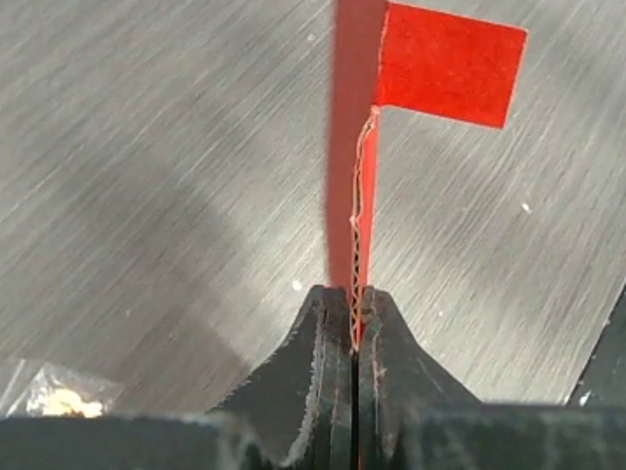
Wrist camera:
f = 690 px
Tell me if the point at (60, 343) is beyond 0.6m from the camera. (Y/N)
N
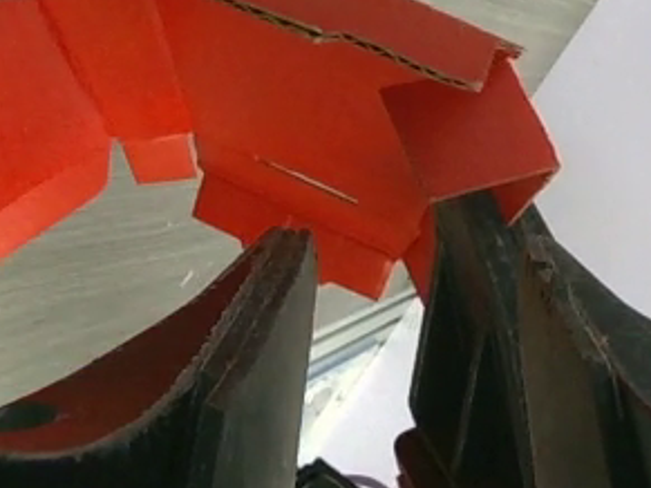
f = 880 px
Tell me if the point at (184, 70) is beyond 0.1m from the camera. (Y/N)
Y
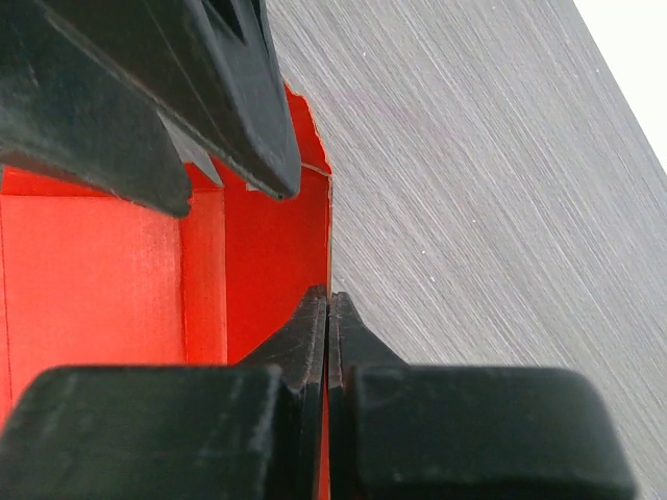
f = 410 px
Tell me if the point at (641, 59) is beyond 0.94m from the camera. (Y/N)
N
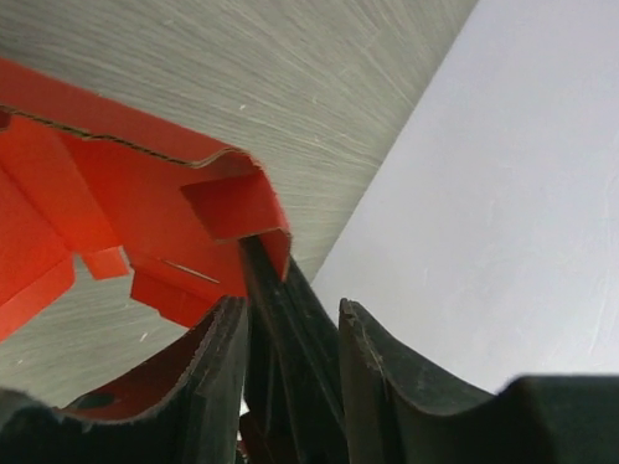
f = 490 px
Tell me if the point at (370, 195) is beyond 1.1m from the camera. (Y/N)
N
